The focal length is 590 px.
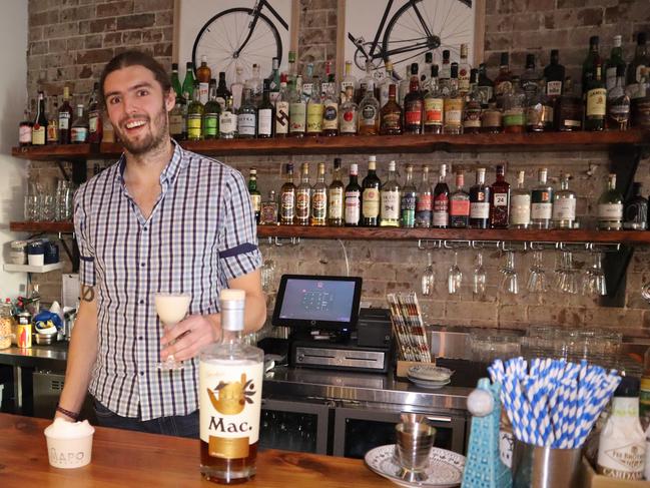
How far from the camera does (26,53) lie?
3.70 metres

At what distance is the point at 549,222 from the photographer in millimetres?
2643

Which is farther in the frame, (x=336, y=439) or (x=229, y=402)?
(x=336, y=439)

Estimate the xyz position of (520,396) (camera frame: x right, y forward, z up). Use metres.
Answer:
(0.30, 0.91, -0.24)

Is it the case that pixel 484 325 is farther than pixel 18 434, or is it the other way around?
pixel 484 325

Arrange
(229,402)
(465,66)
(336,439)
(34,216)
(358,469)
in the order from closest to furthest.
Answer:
(229,402), (358,469), (336,439), (465,66), (34,216)

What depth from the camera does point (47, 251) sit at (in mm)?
3520

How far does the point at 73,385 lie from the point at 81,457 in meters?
0.51

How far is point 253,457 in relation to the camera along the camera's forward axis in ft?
3.38

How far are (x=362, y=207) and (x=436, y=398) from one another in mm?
969

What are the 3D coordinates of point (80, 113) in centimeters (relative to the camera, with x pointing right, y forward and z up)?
(-138, 330, 73)

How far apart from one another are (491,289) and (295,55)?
159 centimetres

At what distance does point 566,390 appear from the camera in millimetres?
885

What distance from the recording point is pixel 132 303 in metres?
1.65

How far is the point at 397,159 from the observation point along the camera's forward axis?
302cm

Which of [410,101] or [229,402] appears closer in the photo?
[229,402]

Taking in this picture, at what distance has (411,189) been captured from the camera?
2.84m

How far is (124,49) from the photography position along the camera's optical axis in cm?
352

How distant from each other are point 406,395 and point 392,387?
0.24ft

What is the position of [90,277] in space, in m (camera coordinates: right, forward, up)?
(-0.71, 1.77, -0.10)

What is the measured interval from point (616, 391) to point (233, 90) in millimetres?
2698

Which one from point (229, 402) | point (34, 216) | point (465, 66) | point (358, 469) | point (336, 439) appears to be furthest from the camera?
point (34, 216)

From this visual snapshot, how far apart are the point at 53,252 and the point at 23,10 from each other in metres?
1.53
